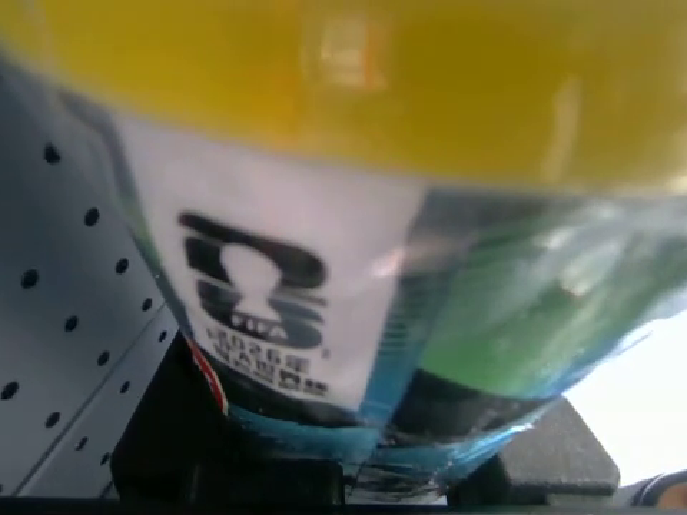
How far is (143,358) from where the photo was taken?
0.619ft

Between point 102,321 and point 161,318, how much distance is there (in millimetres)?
38

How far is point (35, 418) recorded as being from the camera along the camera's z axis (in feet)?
0.45

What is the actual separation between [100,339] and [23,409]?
0.104ft

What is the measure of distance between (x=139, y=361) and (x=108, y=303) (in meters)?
0.04

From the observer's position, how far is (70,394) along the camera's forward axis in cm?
15.0

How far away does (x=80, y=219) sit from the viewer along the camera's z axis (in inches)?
5.10

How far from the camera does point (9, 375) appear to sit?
0.404 ft

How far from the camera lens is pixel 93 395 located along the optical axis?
0.529 ft

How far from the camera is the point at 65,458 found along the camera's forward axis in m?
0.16

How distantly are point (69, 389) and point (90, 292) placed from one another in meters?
0.04

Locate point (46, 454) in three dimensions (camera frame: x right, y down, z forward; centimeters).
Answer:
(-9.8, 6.5, 14.9)

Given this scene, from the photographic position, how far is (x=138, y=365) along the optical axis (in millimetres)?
185

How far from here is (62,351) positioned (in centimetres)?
14.0

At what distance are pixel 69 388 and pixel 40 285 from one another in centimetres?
4.4

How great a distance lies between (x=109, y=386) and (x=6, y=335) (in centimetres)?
5.9

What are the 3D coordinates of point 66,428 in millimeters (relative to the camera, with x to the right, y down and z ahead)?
(-95, 59, 155)

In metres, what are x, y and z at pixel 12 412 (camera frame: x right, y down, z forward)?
(-0.095, 0.045, 0.128)
